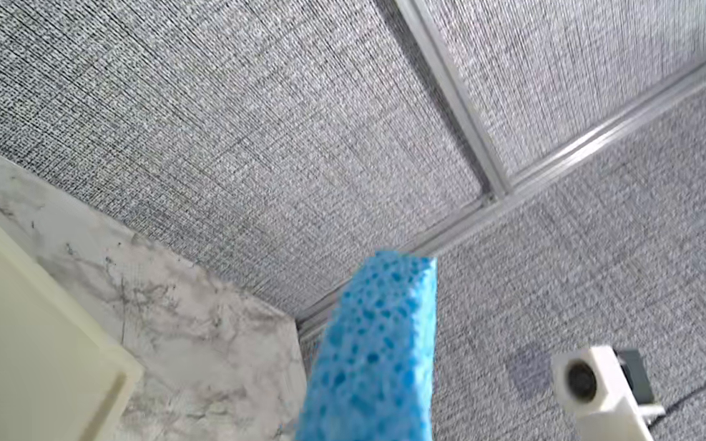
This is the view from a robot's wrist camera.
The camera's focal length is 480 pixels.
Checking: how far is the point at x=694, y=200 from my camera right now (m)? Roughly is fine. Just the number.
0.73
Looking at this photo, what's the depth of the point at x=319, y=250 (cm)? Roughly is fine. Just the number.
84
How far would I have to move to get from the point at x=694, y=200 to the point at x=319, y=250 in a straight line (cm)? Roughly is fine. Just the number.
60
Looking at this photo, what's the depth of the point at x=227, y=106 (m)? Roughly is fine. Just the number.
0.60
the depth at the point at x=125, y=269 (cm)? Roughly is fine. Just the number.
60
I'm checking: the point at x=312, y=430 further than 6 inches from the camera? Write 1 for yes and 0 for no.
0
